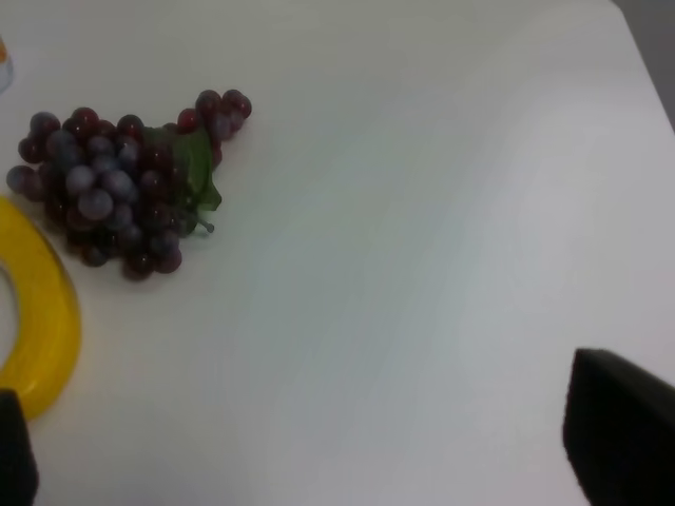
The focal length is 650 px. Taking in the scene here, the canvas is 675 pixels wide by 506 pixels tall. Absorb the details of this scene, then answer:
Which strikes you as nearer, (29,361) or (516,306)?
(29,361)

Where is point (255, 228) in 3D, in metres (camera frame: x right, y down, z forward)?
(-0.062, -0.027, 0.455)

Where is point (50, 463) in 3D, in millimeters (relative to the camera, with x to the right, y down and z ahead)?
(-160, 108, 357)

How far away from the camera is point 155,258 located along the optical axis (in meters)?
0.41

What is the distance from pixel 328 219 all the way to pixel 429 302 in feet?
0.31

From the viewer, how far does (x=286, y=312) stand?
418 millimetres

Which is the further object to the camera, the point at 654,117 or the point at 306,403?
the point at 654,117

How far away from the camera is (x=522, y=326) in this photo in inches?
16.65

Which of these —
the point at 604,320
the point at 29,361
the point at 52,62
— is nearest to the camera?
the point at 29,361

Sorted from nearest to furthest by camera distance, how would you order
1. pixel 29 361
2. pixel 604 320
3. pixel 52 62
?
1. pixel 29 361
2. pixel 604 320
3. pixel 52 62

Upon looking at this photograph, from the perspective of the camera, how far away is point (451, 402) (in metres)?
0.39

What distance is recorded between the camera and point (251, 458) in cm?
36.4

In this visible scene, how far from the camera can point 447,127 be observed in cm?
52.3

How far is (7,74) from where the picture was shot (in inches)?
20.15

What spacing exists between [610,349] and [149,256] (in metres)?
0.30

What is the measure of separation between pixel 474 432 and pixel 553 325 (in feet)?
0.31

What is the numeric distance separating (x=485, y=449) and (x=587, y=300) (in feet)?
0.43

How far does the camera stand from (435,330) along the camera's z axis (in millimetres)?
418

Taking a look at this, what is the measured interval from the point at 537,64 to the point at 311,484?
41.2 cm

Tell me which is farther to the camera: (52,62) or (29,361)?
(52,62)

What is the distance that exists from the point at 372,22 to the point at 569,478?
0.42 m

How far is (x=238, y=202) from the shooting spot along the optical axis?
0.47 m

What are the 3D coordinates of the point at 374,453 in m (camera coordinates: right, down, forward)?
(0.018, 0.107, 0.370)
